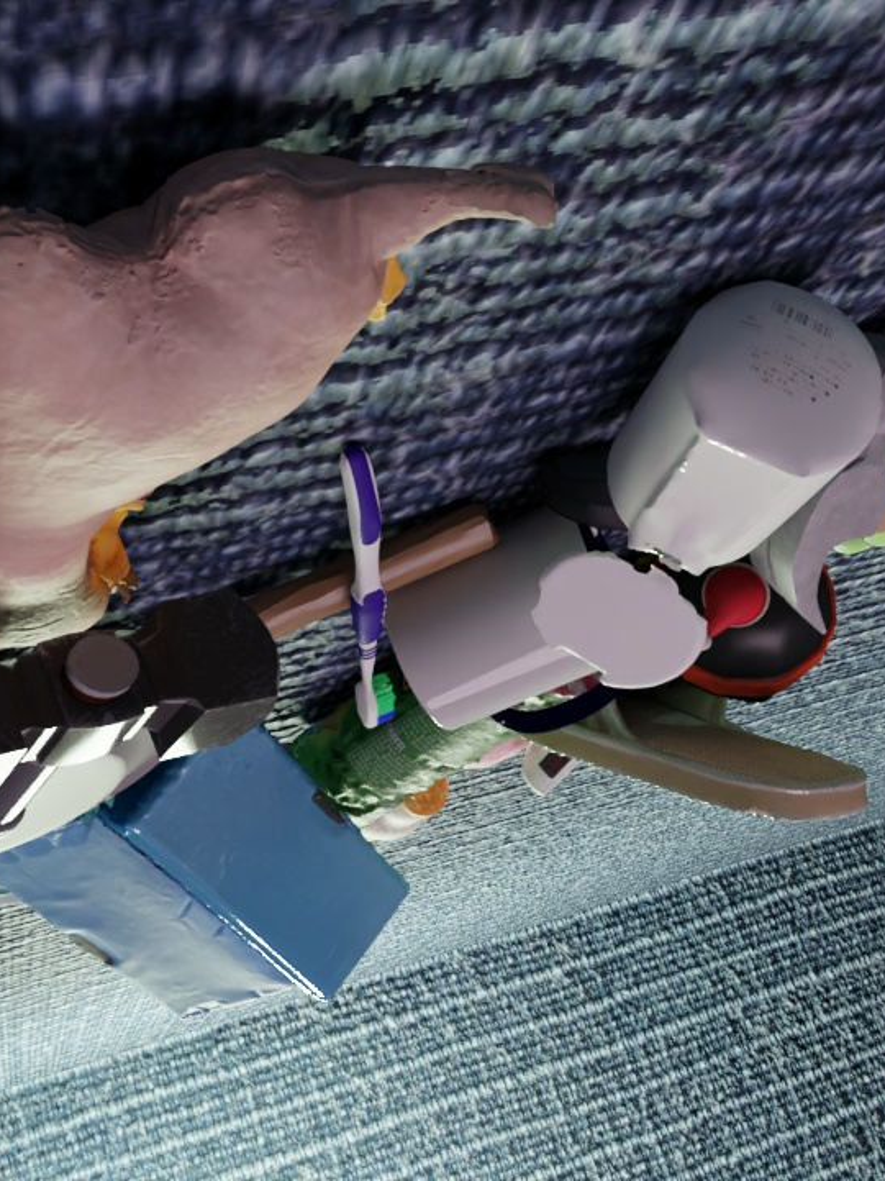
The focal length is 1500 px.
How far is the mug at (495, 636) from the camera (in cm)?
70.1
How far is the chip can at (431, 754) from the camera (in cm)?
84.3
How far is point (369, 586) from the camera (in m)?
0.627
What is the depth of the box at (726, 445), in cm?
58.5
